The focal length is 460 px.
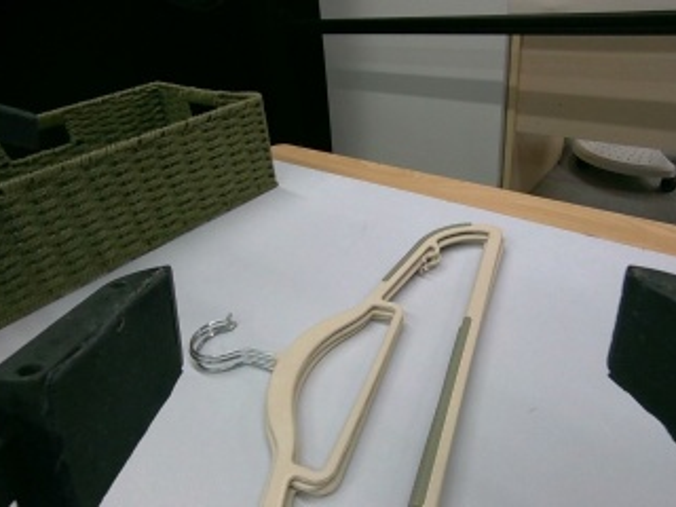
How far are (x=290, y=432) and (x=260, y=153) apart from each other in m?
0.382

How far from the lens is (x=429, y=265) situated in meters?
0.418

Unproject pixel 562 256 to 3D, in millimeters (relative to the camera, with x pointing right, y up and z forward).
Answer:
(202, -3, 405)

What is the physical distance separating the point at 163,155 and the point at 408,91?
4.240ft

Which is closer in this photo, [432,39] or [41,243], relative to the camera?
[41,243]

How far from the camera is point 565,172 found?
73.49 inches

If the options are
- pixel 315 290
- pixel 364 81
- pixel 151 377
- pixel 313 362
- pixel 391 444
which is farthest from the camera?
pixel 364 81

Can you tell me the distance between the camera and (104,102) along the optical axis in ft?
2.174

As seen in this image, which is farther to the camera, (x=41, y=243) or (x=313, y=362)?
(x=41, y=243)

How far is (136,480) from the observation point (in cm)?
27.6

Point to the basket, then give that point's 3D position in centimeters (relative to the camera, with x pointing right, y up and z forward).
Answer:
[83,199], at (-24.2, 5.1, 44.3)

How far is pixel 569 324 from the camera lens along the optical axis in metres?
0.336

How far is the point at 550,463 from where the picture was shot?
0.819 ft

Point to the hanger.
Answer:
[402, 349]

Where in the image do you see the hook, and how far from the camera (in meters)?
[248,358], 0.351 meters

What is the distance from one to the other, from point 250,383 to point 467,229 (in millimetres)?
246

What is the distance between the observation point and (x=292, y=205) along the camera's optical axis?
1.846 feet

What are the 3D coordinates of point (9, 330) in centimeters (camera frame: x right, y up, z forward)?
(-29.5, -6.9, 41.9)

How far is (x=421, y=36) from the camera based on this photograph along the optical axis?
1.492 metres

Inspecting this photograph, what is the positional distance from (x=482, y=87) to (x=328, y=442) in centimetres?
142.0
